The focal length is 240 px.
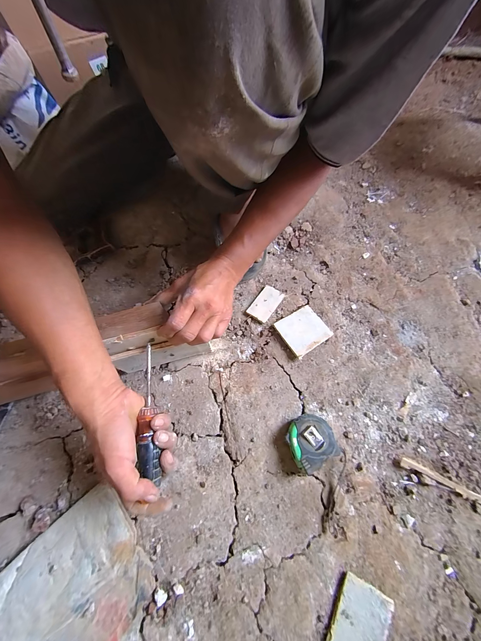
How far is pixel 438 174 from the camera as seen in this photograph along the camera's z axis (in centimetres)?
59.5

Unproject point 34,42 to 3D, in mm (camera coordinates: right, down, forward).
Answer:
(-432, -584, 508)

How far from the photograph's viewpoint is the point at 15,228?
0.26 m

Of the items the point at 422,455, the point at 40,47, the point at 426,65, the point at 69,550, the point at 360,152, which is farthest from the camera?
the point at 40,47

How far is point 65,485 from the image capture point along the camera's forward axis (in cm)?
37.6

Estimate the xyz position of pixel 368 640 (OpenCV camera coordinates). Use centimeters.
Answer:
(15.2, 38.0, 28.8)

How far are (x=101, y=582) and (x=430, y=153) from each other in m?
1.07

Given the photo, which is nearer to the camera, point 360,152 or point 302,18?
point 302,18

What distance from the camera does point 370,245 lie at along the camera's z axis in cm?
52.1

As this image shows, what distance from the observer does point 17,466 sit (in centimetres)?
38.9

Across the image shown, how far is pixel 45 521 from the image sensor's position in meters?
0.34

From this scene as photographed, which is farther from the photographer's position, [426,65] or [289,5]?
[426,65]

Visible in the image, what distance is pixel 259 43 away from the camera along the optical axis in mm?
122

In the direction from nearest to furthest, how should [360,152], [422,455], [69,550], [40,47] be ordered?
[360,152], [69,550], [422,455], [40,47]

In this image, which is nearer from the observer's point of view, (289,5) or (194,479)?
(289,5)

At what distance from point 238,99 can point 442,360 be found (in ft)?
1.66

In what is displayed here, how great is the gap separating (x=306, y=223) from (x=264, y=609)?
2.107 feet

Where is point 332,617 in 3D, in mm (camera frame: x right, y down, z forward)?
(114, 368, 301)

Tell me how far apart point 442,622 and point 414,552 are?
0.230 ft

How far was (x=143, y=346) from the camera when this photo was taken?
1.221ft

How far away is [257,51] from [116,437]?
1.123ft

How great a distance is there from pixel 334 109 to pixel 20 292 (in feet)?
1.23

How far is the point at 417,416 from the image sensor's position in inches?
16.09
